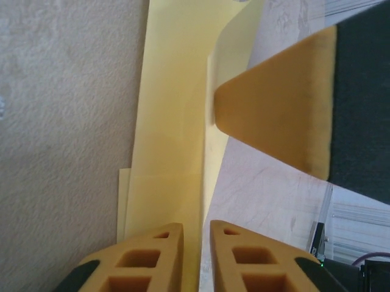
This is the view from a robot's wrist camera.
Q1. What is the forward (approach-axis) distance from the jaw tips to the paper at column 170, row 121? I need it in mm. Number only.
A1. 23

